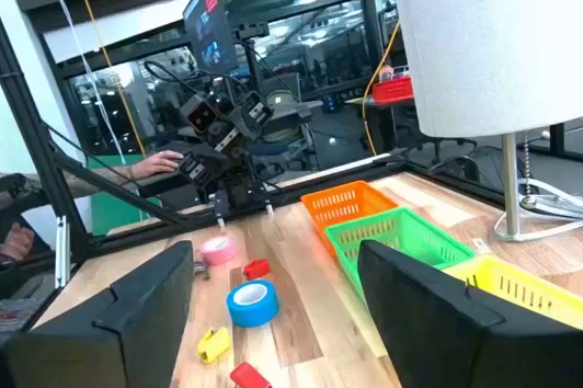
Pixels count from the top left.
(1) How far must I push the gripper forward so the fingertips line up with the blue tape roll?
Solution: roughly 27.4 cm
(2) remaining end effector advance to the yellow slotted plastic basket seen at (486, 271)?
Solution: roughly 17.8 cm
(3) Could you tell me how far to the left or right the yellow slotted plastic basket is from the fingers?
Solution: right 20.4 cm
(4) what's the in-plane offset to the blue tape roll from the tool tip's line
Solution: left 0.7 cm / down 22.4 cm
